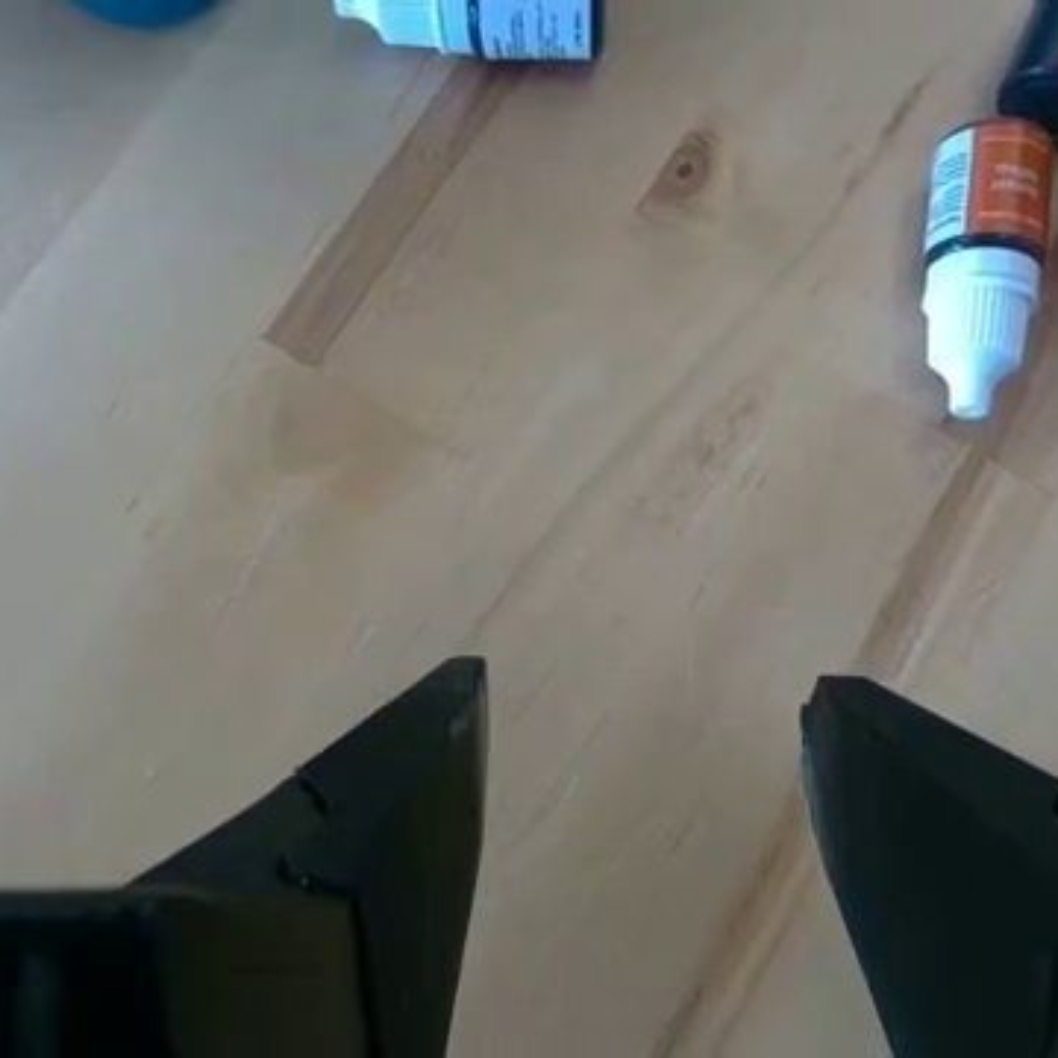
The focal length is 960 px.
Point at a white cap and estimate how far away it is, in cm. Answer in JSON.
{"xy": [985, 277], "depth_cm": 15.0}
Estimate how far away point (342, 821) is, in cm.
6.7
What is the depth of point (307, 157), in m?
0.175
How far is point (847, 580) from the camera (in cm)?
15.8
